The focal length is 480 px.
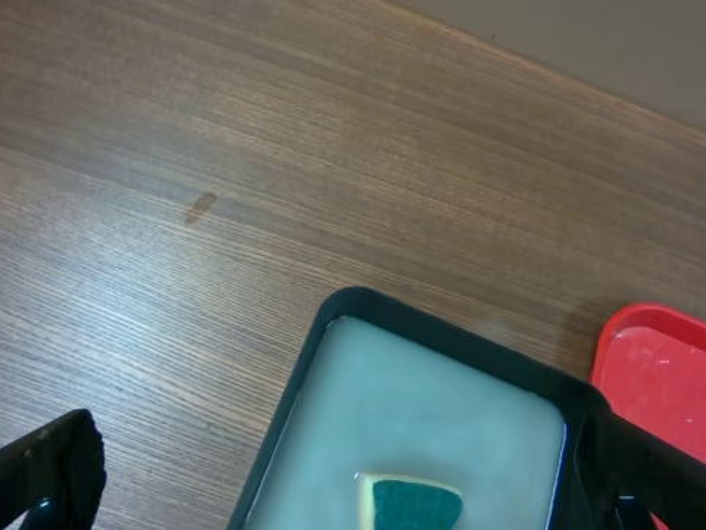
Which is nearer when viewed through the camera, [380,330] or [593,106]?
[380,330]

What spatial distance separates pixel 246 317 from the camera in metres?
0.31

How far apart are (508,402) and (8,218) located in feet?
1.15

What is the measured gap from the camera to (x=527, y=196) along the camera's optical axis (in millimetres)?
380

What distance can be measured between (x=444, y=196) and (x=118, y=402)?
0.866 feet

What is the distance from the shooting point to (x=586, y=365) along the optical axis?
0.34 metres

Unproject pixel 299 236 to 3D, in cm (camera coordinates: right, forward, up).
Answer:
(-3.8, 33.6, 2.0)

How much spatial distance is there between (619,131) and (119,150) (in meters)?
0.41

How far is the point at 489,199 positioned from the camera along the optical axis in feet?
1.23

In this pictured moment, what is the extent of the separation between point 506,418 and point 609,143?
26.0 centimetres

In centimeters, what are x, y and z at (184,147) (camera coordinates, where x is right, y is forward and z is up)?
(-12.3, 34.6, 8.6)

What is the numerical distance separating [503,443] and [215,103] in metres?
0.32

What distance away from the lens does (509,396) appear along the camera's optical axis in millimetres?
314

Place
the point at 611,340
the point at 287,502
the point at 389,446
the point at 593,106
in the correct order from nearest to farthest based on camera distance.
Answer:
the point at 287,502 → the point at 389,446 → the point at 611,340 → the point at 593,106

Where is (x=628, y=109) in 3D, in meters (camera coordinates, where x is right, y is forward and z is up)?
(0.248, 0.433, 0.140)

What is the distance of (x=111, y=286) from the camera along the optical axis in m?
0.30

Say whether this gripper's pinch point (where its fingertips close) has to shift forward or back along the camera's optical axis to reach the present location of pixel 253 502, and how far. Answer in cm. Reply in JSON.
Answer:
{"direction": "forward", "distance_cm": 17.3}

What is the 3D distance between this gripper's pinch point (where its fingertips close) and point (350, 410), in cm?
20.7

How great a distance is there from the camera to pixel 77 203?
1.040 feet

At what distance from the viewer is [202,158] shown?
345 millimetres

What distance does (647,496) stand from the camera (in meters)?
0.07

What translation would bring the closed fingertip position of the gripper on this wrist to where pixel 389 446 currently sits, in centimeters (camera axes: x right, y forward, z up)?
(2.5, 19.6, -7.7)

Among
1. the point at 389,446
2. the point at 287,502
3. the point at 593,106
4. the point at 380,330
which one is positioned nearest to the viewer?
the point at 287,502

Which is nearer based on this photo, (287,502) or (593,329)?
(287,502)

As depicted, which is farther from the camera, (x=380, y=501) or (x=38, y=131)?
(x=38, y=131)

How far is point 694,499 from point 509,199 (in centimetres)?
33.1

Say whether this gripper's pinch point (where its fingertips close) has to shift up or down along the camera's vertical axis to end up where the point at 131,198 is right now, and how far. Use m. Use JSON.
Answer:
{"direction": "up", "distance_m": 0.080}
